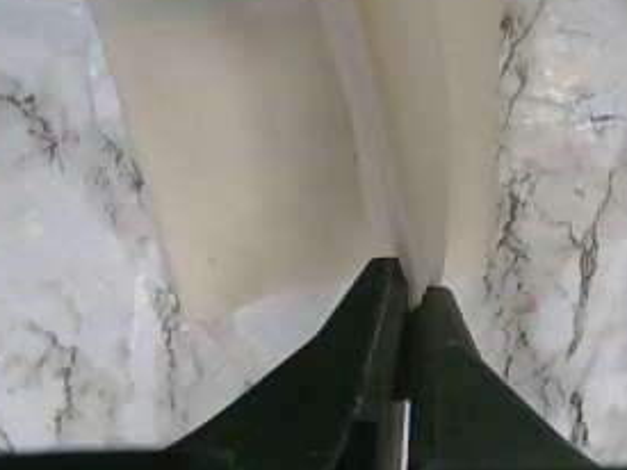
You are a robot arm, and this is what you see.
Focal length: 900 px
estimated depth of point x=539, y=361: 21.4 cm
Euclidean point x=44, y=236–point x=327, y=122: 6.9 cm
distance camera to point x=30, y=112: 19.4 cm
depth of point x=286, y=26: 17.5 cm
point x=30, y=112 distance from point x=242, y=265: 5.4 cm
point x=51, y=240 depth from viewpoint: 20.5 cm
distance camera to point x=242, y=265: 20.3 cm
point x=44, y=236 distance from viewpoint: 20.4 cm
